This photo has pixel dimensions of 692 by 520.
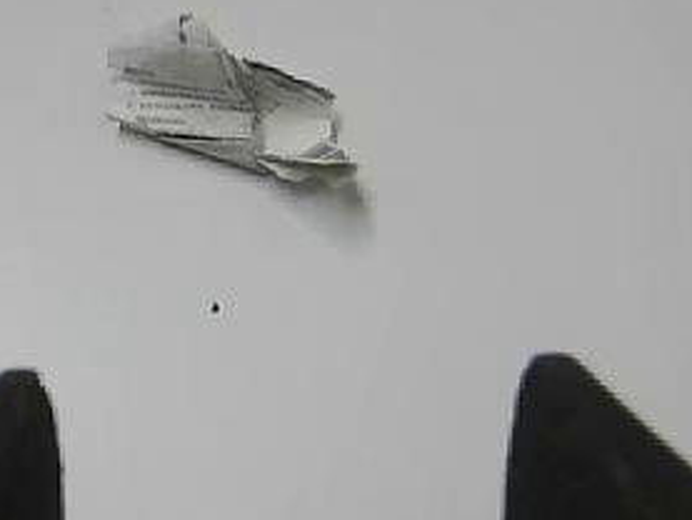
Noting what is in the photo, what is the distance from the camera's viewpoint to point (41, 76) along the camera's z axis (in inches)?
15.73

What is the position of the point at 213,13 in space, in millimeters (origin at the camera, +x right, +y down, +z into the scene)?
(-46, -85, 417)

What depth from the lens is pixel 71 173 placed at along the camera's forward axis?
382mm

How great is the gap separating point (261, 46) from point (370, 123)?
0.048m

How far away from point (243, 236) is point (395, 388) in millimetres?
67

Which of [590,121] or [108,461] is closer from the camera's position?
[108,461]

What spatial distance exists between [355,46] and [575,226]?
97mm

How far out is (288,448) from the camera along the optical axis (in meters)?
0.343

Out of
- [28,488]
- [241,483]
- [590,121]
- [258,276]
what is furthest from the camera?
[590,121]

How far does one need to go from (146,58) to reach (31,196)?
0.183 feet

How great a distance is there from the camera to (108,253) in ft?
1.211

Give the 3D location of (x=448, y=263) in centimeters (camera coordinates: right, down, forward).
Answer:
(3.1, 0.1, 37.5)

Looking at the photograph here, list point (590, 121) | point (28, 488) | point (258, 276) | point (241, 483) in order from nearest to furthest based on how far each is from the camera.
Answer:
point (28, 488)
point (241, 483)
point (258, 276)
point (590, 121)

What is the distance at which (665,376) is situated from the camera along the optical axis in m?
0.362

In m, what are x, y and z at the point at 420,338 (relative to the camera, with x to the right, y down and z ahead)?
(0.022, 0.023, 0.362)

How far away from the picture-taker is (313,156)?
0.379m

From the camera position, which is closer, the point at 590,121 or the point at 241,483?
the point at 241,483

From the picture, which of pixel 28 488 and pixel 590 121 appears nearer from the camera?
pixel 28 488

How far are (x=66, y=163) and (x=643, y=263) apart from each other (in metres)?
0.182

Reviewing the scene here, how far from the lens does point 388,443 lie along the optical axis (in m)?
0.346

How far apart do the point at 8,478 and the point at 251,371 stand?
25.5 cm

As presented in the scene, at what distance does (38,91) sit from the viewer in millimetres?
397

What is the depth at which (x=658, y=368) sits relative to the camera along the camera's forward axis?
0.363 metres
